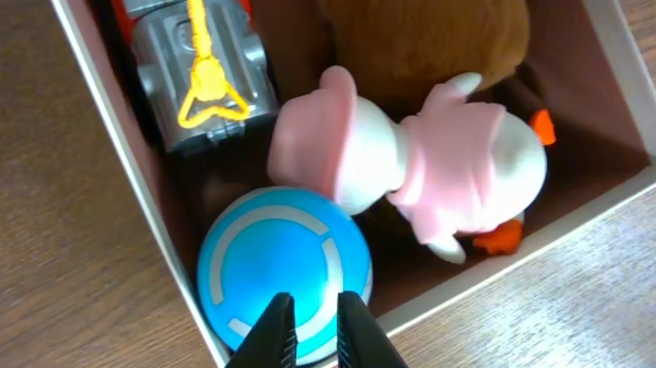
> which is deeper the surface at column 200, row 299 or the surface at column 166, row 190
The surface at column 166, row 190.
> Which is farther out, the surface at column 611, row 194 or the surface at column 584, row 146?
The surface at column 584, row 146.
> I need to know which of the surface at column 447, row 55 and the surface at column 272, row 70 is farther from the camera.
The surface at column 272, row 70.
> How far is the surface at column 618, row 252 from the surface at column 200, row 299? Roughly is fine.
About 27 centimetres.
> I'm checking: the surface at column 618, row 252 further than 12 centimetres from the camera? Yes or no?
Yes.
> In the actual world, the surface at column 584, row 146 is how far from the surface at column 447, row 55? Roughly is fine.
About 9 centimetres.
